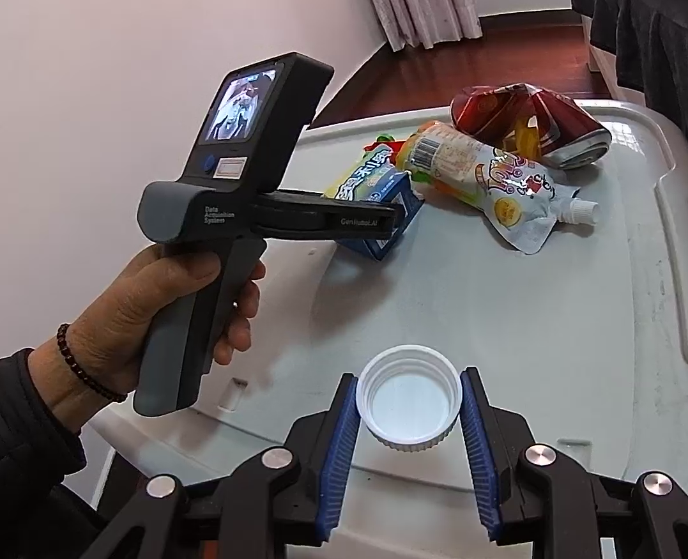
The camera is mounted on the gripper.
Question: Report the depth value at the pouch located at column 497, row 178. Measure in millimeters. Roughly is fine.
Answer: 251 mm

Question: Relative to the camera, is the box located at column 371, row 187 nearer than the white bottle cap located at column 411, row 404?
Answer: No

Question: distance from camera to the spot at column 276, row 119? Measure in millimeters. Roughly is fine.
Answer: 181 mm

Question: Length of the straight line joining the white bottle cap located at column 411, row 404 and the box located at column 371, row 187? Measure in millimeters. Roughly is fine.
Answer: 205 mm

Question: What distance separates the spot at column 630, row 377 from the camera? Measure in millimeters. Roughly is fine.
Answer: 158 mm

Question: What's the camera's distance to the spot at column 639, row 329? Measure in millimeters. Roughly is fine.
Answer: 171 mm

